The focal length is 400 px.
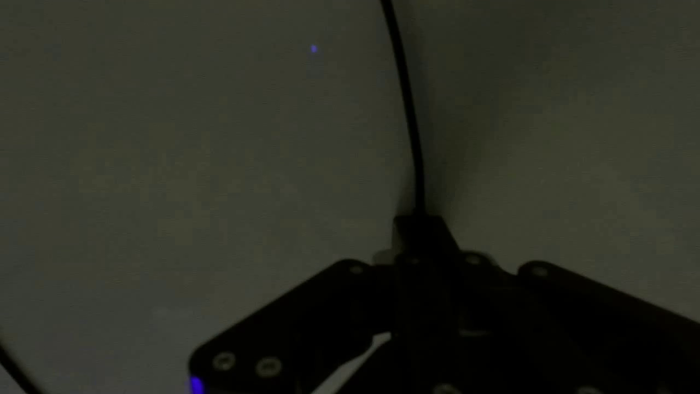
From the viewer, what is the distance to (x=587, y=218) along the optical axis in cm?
17.8

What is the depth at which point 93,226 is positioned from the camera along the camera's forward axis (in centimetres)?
18.2

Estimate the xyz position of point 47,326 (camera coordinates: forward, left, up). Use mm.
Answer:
(201, 151, -64)

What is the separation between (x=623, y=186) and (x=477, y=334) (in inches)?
4.70

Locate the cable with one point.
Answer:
(410, 106)

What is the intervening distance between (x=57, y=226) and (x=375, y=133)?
150mm

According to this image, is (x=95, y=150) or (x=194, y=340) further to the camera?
(x=194, y=340)

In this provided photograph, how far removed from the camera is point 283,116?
0.541 ft

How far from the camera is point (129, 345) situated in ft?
0.669

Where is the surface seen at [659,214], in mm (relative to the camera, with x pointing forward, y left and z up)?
(177, -136, -7)

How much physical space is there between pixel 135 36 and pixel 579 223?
0.657 ft

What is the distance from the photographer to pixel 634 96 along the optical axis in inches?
6.30

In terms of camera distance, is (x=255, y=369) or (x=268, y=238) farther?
(x=268, y=238)

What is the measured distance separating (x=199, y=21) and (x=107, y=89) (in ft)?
0.157

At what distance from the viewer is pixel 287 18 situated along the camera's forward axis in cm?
15.3

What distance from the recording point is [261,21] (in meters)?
0.153

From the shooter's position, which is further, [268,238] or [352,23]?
[268,238]

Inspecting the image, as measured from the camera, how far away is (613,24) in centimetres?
15.1
